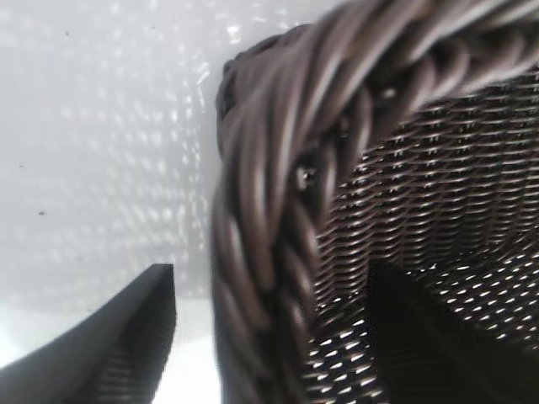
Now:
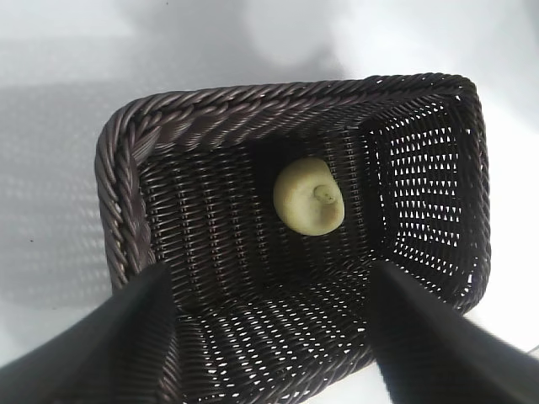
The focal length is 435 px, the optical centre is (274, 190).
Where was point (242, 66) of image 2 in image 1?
out of view
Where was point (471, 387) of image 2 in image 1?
on the gripper
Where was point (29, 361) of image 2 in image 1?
on the gripper
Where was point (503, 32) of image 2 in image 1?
out of view
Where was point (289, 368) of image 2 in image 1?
out of view
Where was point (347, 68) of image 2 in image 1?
out of view
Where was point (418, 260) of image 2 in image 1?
out of view
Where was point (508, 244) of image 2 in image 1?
out of view
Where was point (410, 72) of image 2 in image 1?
out of view
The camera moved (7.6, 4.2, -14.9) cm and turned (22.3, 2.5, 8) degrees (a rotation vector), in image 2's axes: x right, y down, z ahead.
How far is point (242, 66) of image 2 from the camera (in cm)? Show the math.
Same point in image 1: out of view, so can't triangulate
Depth by eye ≈ 34.4 cm
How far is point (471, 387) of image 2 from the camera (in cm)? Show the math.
Same point in image 1: it moves with the camera, so can't triangulate
Depth by eye ≈ 7.2 cm
